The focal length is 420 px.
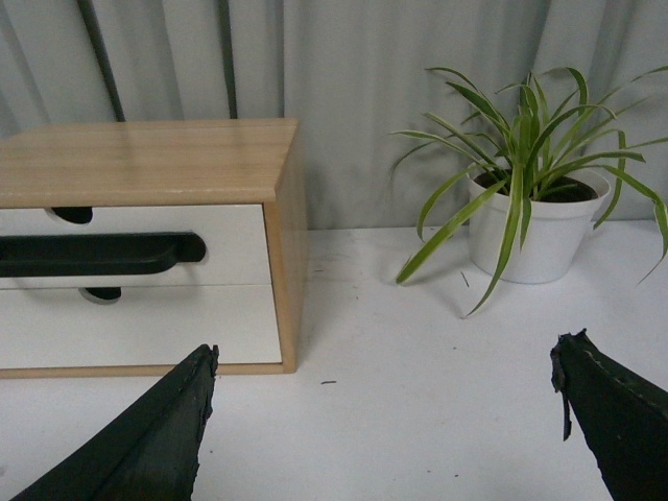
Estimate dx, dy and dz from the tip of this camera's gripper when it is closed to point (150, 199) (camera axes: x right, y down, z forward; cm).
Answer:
(-15.5, -6.7, 23.1)

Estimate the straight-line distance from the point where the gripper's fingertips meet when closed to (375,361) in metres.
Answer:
0.37

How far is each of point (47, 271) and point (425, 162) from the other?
0.51m

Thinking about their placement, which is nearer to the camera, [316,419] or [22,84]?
[316,419]

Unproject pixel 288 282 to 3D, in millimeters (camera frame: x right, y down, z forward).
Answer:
(-44, 25, 396)

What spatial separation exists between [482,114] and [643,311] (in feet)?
1.11

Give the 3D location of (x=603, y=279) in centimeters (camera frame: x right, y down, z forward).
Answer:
(38.0, 3.3, 58.1)

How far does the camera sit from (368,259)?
25.12 inches

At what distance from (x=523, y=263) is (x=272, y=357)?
0.35 meters

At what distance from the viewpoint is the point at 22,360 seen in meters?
0.42

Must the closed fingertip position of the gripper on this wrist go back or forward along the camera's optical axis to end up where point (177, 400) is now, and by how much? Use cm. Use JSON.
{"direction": "back", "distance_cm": 2.0}

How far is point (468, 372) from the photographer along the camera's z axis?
0.44 metres

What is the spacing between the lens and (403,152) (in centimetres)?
63.9

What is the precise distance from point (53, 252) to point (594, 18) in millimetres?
664

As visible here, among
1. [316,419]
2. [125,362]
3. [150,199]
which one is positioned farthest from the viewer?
[125,362]

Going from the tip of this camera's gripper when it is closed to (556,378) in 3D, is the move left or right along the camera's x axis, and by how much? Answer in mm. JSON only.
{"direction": "right", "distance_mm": 47}

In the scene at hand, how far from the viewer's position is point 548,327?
19.59 inches

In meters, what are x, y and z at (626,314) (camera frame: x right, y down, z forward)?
(0.365, 0.074, 0.513)

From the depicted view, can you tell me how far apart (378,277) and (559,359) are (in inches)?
19.61

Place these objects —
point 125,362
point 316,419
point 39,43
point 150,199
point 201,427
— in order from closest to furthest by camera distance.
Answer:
point 201,427, point 150,199, point 316,419, point 125,362, point 39,43

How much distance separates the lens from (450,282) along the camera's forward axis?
581 mm

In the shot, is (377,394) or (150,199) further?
(377,394)

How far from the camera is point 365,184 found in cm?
67.3

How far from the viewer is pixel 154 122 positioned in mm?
560

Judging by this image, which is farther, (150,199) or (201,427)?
(150,199)

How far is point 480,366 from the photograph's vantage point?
445 millimetres

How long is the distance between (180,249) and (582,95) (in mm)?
560
